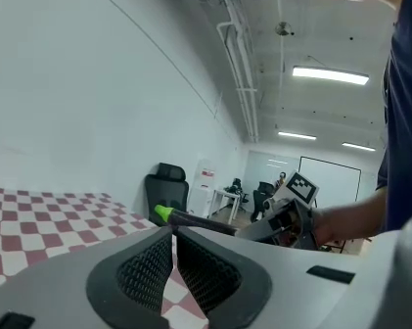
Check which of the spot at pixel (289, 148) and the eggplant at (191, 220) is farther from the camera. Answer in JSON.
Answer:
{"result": "spot at pixel (289, 148)"}
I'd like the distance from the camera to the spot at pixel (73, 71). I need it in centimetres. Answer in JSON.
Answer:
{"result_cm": 46.1}
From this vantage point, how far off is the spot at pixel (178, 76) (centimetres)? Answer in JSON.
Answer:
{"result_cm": 114.0}
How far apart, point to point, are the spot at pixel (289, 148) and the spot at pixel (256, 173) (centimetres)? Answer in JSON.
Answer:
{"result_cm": 96.5}
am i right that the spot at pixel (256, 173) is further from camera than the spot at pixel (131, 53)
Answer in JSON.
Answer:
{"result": true}
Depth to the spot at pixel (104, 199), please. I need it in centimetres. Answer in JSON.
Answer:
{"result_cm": 77.1}
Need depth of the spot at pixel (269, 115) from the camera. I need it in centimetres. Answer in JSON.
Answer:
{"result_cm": 327.6}
